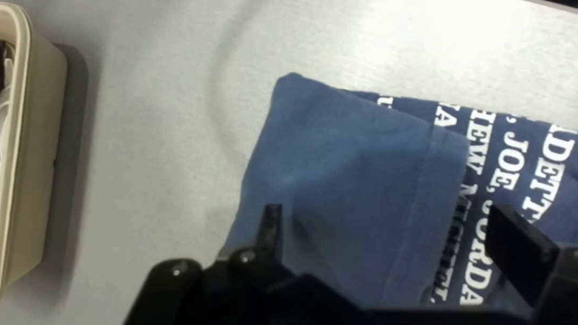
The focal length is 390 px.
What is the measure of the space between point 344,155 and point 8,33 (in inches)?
11.74

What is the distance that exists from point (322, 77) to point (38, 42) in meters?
0.22

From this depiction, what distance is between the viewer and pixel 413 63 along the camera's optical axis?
193 millimetres

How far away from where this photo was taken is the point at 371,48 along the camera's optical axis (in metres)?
0.20

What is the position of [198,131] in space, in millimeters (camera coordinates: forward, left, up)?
(265, 60, 20)

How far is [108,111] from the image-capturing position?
309mm

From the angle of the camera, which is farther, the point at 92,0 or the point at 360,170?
the point at 92,0

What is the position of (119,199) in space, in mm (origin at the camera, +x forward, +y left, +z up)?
(303, 128, -28)

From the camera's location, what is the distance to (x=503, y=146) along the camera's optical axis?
0.17 m

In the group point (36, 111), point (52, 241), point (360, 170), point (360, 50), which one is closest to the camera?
point (360, 170)

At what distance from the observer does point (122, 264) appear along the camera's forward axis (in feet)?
0.99

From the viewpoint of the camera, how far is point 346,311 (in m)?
0.09

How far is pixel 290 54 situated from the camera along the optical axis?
228mm

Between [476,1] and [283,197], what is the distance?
0.13 metres

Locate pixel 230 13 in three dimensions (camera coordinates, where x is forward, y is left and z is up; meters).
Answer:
(0.249, 0.037, 0.094)

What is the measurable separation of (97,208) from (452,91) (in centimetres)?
27.2

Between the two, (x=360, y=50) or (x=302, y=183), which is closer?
(x=302, y=183)

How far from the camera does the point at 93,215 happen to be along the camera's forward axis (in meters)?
0.32

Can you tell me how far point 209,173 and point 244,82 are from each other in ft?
0.21

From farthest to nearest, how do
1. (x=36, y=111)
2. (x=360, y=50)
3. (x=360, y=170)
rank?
(x=36, y=111), (x=360, y=50), (x=360, y=170)

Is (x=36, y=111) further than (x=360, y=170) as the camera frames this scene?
Yes

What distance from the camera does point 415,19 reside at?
0.629 feet

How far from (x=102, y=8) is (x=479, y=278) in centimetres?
31.8
